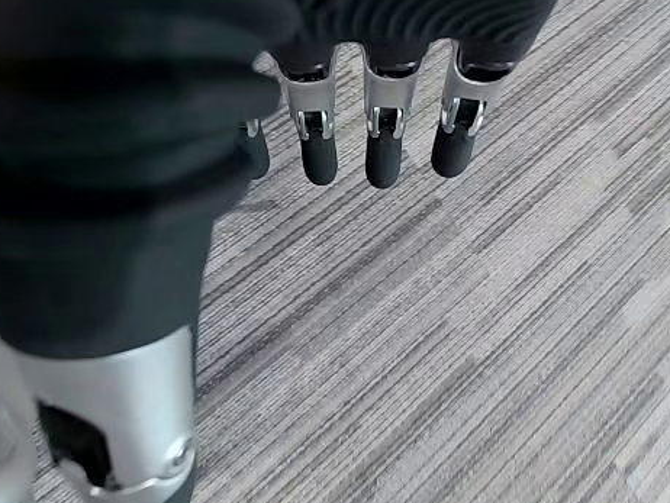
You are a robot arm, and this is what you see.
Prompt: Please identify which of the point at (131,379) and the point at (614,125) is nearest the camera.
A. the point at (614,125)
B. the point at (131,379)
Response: B. the point at (131,379)

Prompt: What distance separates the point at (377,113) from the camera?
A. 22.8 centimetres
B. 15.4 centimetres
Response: B. 15.4 centimetres

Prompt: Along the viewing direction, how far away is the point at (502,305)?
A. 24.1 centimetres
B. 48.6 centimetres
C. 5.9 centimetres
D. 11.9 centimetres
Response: B. 48.6 centimetres

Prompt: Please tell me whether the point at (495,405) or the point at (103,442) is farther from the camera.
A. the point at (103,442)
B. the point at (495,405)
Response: B. the point at (495,405)

